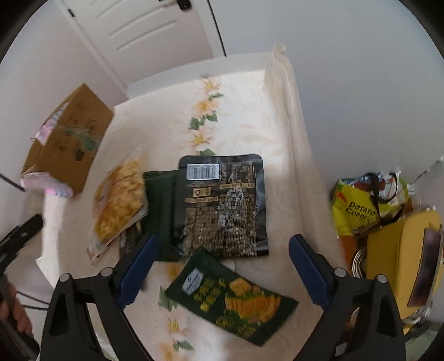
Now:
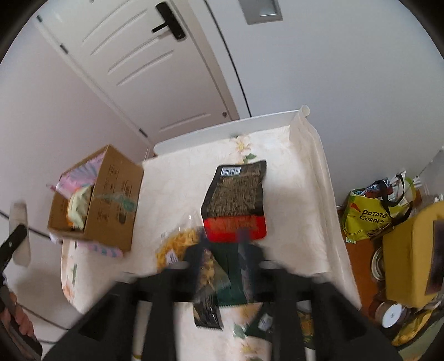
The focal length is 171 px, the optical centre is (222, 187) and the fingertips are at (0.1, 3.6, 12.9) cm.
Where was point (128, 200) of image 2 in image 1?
[89, 138]
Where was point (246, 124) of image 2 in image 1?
[217, 64]
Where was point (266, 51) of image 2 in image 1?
out of view
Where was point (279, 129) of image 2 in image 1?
[252, 72]
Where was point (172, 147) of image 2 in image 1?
[143, 90]
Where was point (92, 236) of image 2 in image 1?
[45, 165]
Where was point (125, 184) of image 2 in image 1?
[90, 122]
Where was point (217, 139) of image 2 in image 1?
[187, 80]
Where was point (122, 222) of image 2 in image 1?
[78, 159]
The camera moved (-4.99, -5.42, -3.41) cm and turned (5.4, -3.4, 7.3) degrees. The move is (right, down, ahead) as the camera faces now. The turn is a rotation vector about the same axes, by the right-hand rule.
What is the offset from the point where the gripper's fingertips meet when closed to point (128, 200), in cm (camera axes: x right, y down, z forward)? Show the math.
Same point in image 1: (89, 138)
Lens distortion: too large to triangulate
Depth by eye ≈ 26.2 cm
Right of the camera ≈ -16.3 cm
Down from the camera ≈ 2.1 cm
From the fingertips = (right, down, depth) − fingertips = (-16.3, 2.1, 26.2) − (0.1, 3.6, 12.9) = (-16.4, -1.5, 13.3) cm
Between the fingers? no
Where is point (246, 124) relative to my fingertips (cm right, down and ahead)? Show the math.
Same point in image 1: (217, 64)
Lens distortion: too large to triangulate
Depth by eye ≈ 24.1 cm
Right of the camera ≈ 3.6 cm
Down from the camera ≈ -9.5 cm
From the fingertips = (right, down, depth) − fingertips = (3.6, -9.5, 24.1) − (0.1, 3.6, 12.9) = (3.5, -13.1, 11.2) cm
Between the fingers? no
